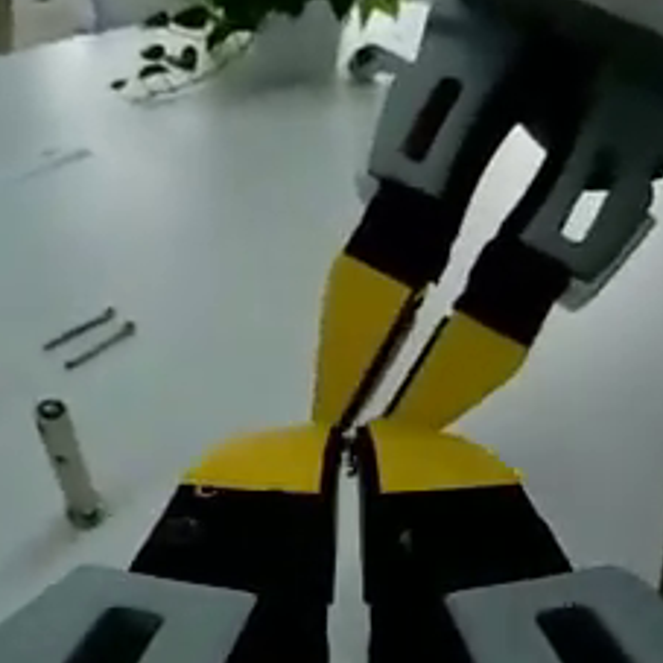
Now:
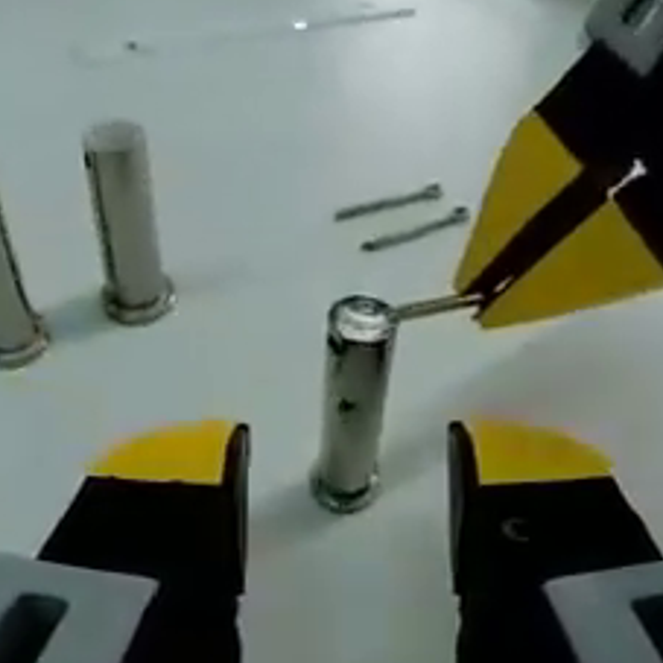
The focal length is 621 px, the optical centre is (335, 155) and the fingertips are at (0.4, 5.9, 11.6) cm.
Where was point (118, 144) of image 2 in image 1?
out of view
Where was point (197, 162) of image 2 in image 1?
out of view
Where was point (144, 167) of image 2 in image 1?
out of view
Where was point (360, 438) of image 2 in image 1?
[78, 479]
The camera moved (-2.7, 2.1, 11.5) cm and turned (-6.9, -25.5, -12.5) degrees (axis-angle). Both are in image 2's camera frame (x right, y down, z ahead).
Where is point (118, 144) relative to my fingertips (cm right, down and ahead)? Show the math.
Match in image 1: out of view, so can't triangulate
Estimated depth ≈ 17.1 cm
Right of the camera ≈ -6.2 cm
Down from the camera ≈ -0.3 cm
From the fingertips = (right, down, depth) - fingertips = (-6.2, -0.3, 17.1) - (0.4, 5.9, 11.6) = (-6.6, -6.2, 5.5) cm
Between the fingers? no
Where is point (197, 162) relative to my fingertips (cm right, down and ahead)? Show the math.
Match in image 1: out of view, so can't triangulate
Estimated depth ≈ 29.2 cm
Right of the camera = (x - centre x) · depth / focal length = (197 - 335) · 29.2 / 621 = -6.5 cm
Down from the camera = (y - centre y) · depth / focal length = (162 - 155) · 29.2 / 621 = 0.3 cm
From the fingertips = (right, down, depth) - fingertips = (-6.5, 0.3, 29.2) - (0.4, 5.9, 11.6) = (-6.9, -5.6, 17.6) cm
Between the fingers? no
